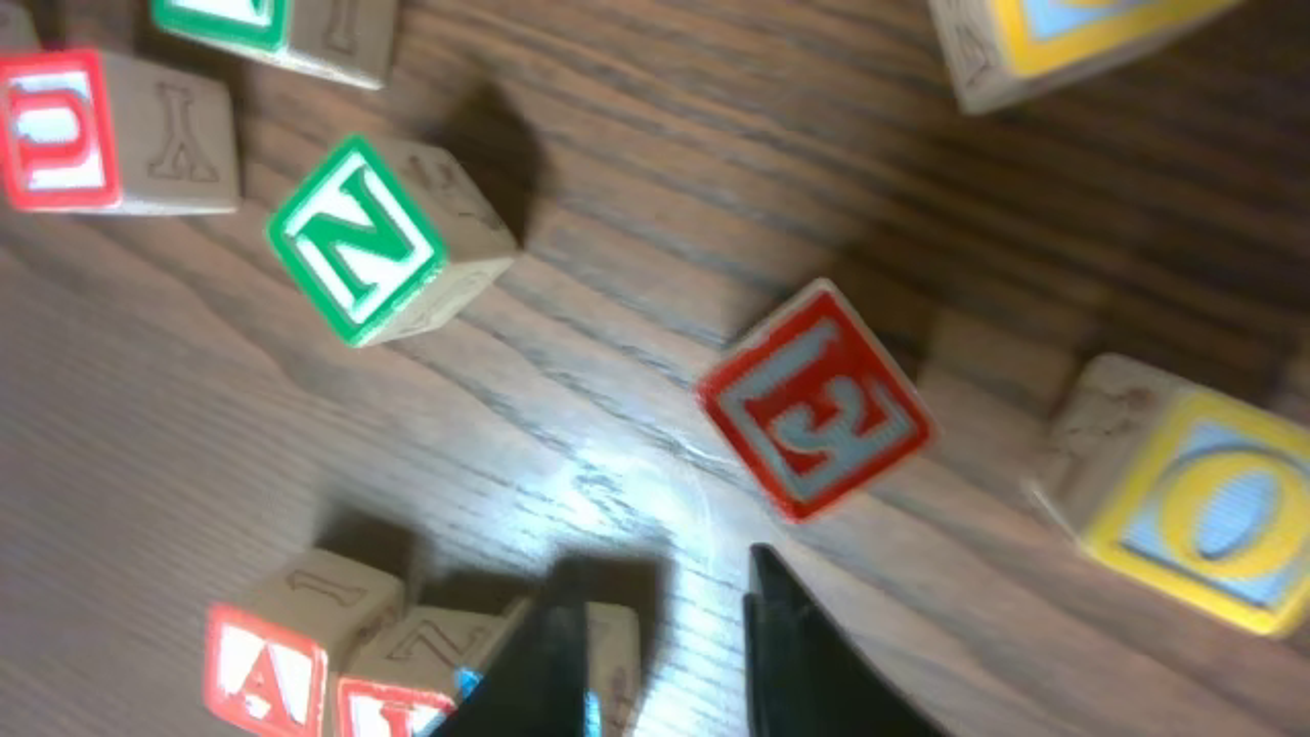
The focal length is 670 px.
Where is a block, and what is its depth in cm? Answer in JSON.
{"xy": [815, 410], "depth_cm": 10.6}
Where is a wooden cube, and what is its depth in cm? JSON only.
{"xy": [1175, 467], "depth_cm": 9.6}
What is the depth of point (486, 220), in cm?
13.8
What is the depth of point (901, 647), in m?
0.14
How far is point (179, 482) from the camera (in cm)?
18.1
